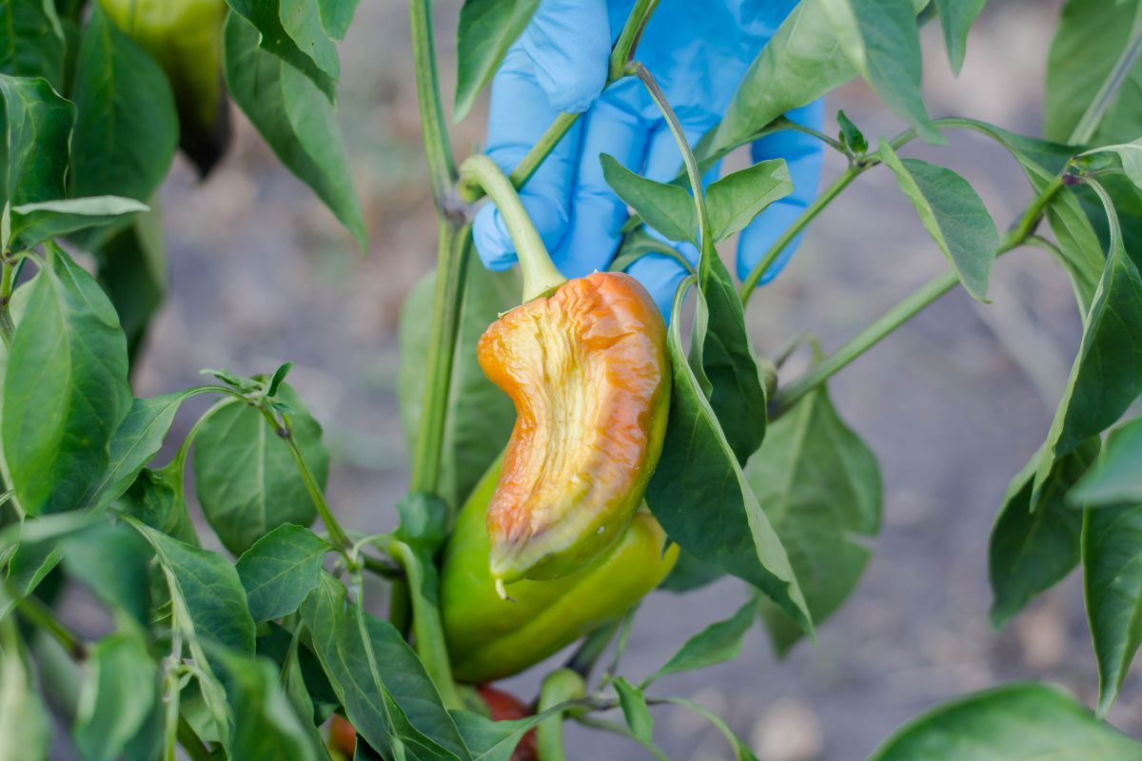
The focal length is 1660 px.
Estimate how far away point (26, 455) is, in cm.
41.9
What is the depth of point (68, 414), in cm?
42.3
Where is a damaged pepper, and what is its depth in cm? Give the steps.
Position in the image: (575, 422)
Edge pixels: (544, 577), (604, 274)
Apparent span = √((604 − 544)² + (577 − 274)²) = 309 px
Real span ≈ 8.3 cm
Distance from the camera = focal length × real span / apparent span = 1660 × 8.3 / 309 = 44.6 cm
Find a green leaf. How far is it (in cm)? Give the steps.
Position in the image: (715, 493)
Edge pixels: (674, 302), (804, 627)
Apparent span = √((804 − 674)² + (627 − 302)²) = 350 px
Real span ≈ 9.6 cm
Distance from the camera = focal length × real span / apparent span = 1660 × 9.6 / 350 = 45.5 cm
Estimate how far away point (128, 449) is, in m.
0.448
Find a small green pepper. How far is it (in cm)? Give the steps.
Position in the image: (537, 601)
Edge pixels: (443, 617), (676, 558)
Apparent span = √((676 − 443)² + (617 − 558)²) = 240 px
Real span ≈ 8.0 cm
Distance from the camera = focal length × real span / apparent span = 1660 × 8.0 / 240 = 55.3 cm
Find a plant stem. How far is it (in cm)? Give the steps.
Position in the image: (904, 310)
Edge pixels: (770, 413), (1062, 185)
Apparent span = √((1062 − 770)² + (413 − 185)²) = 370 px
Real span ≈ 11.7 cm
Distance from the camera = focal length × real span / apparent span = 1660 × 11.7 / 370 = 52.5 cm
